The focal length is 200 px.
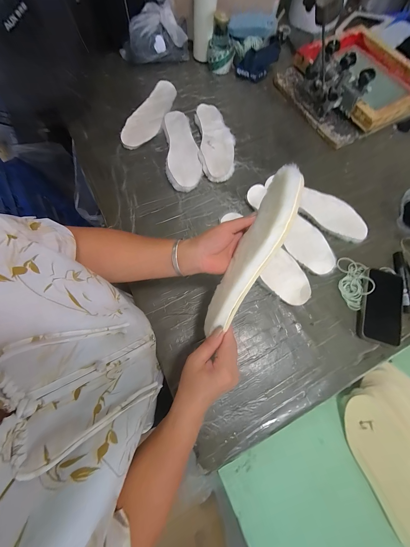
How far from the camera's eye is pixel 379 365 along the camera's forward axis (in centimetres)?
40.3

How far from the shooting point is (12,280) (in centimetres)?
19.6

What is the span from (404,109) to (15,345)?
39.45 inches

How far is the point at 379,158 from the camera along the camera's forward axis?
0.574 meters

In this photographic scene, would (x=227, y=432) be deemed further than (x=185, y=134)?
No

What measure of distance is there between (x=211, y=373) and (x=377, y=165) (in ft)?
2.344

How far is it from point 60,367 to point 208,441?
0.288 m

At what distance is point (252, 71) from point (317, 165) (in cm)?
40.0

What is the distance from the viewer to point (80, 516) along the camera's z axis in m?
0.161

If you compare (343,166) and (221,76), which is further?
(221,76)

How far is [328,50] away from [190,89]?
1.347 ft

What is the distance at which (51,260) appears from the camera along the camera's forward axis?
0.764 feet

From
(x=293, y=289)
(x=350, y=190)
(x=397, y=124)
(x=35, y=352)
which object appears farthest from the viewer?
(x=397, y=124)

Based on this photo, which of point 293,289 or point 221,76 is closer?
point 293,289

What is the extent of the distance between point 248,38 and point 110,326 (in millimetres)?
932

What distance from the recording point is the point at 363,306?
0.431 metres

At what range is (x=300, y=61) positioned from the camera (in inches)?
25.72

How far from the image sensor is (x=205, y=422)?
36.3cm

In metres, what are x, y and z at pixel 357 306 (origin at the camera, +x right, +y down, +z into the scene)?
(0.331, 0.071, 0.434)

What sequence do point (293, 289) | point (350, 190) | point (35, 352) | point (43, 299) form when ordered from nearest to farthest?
point (35, 352), point (43, 299), point (293, 289), point (350, 190)

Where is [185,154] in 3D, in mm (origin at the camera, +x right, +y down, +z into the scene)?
(-54, -324, 545)

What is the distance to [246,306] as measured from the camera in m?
0.438

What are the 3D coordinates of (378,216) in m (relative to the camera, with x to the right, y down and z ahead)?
(0.448, -0.147, 0.518)
